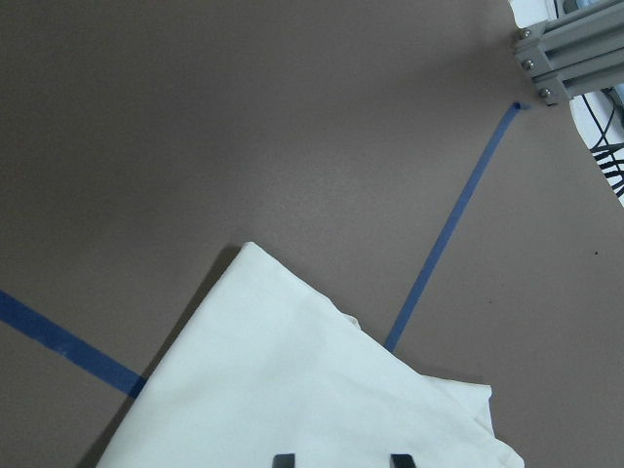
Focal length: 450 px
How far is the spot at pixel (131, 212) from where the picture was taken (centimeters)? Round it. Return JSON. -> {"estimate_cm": 22}
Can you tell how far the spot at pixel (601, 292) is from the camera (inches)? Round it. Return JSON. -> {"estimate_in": 18}
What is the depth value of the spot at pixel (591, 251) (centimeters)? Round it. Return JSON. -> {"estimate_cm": 46}
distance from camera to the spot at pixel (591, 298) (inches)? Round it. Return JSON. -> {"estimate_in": 18}
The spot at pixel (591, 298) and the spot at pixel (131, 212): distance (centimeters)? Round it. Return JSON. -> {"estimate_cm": 44}
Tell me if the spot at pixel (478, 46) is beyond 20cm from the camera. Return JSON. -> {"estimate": true}
